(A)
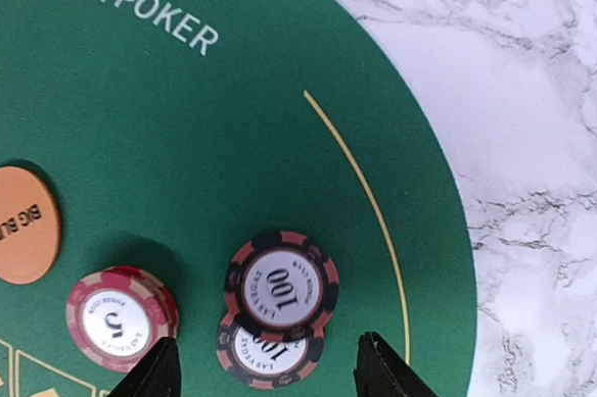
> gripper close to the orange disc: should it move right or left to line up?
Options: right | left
left
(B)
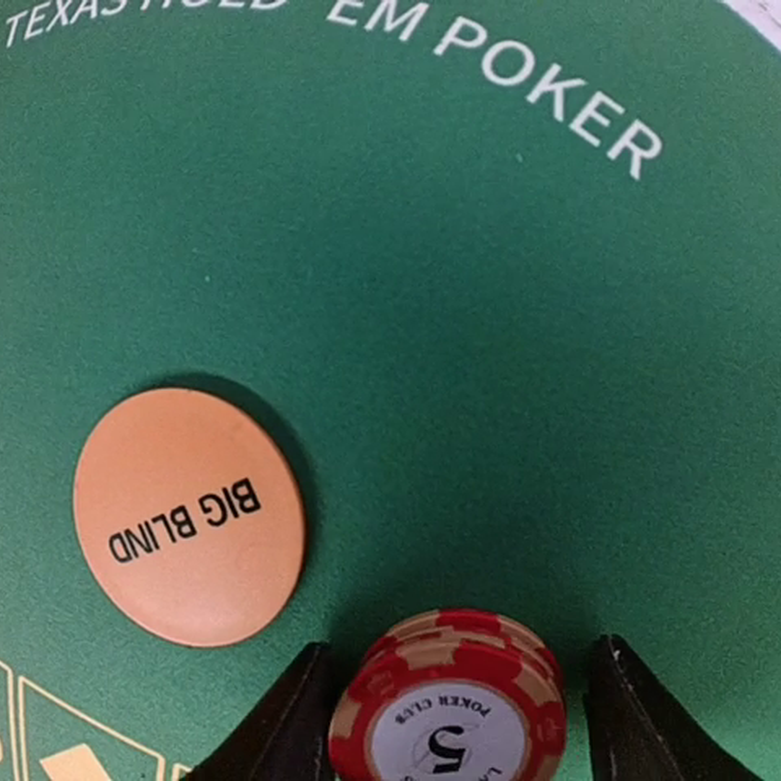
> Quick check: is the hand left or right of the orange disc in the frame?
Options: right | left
right
